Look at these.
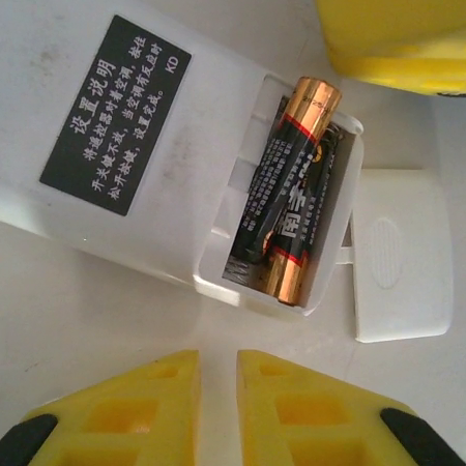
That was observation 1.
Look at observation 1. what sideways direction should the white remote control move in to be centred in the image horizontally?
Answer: right
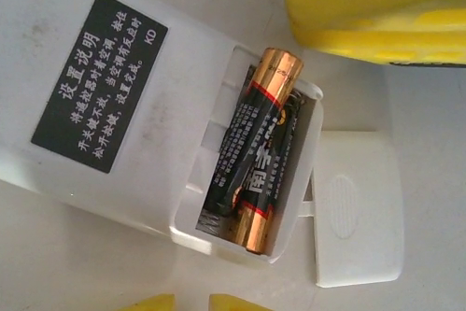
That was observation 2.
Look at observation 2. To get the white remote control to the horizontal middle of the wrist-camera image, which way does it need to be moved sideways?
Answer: right
